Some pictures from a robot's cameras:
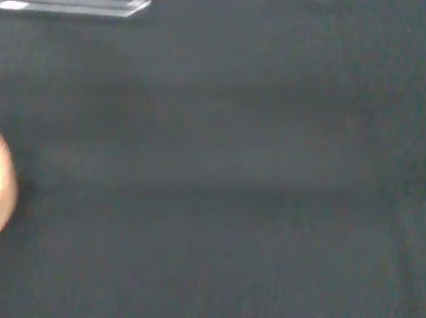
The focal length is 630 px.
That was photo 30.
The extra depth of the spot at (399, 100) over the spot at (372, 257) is 63 mm.
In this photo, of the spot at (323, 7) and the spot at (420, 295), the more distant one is the spot at (323, 7).
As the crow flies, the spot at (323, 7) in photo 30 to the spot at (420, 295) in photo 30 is 216 mm.
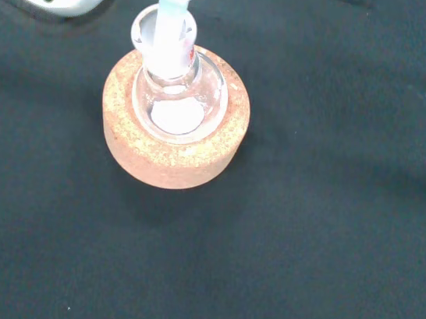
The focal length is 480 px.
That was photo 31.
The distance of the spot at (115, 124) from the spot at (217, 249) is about 85 mm.
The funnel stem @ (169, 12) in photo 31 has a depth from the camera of 188 mm.
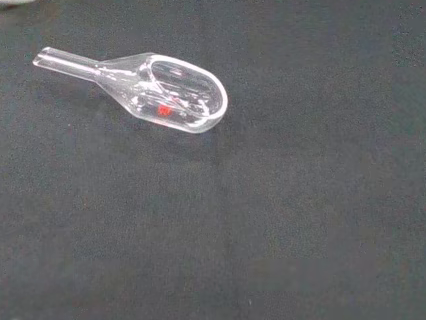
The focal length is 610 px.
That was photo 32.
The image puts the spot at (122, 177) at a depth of 315 mm.
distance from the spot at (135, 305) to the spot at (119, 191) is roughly 62 mm
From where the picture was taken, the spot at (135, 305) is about 276 mm away.
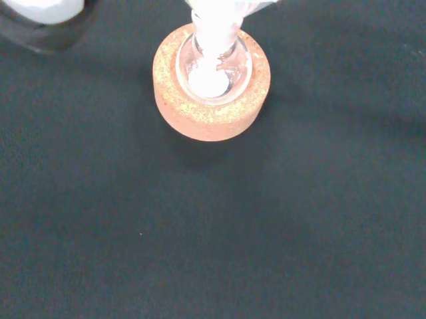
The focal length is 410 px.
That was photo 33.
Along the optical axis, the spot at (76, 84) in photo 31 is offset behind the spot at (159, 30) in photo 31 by 79 mm.
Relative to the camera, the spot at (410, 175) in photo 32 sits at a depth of 348 mm.
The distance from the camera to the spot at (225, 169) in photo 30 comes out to 377 mm.
